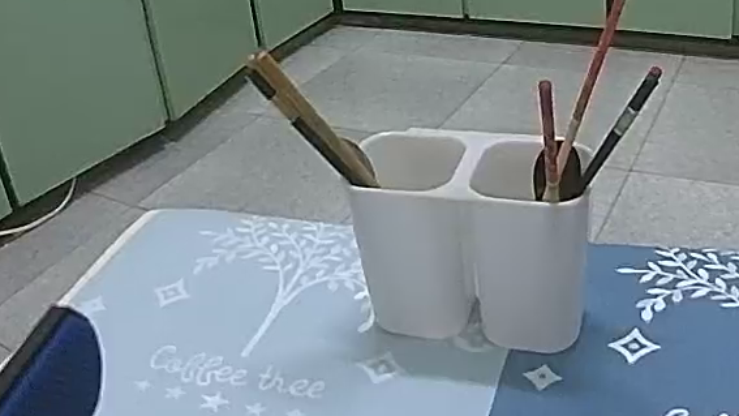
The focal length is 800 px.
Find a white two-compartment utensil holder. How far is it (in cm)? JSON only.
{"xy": [451, 232], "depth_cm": 47.5}
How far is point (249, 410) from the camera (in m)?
0.467
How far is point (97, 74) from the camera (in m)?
1.767
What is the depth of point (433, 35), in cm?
253.0
